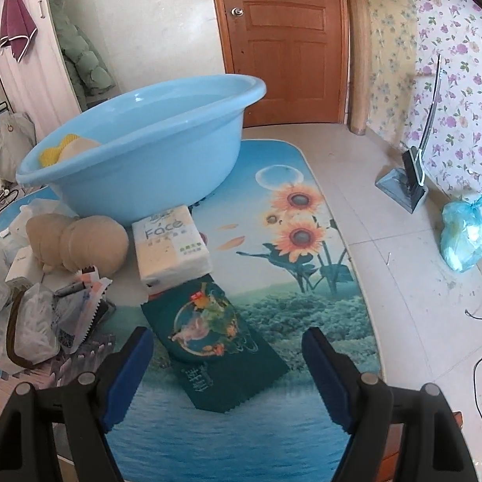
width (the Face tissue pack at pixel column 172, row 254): 1.8 inches
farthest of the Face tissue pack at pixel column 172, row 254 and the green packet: the Face tissue pack
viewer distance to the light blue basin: 5.3 inches
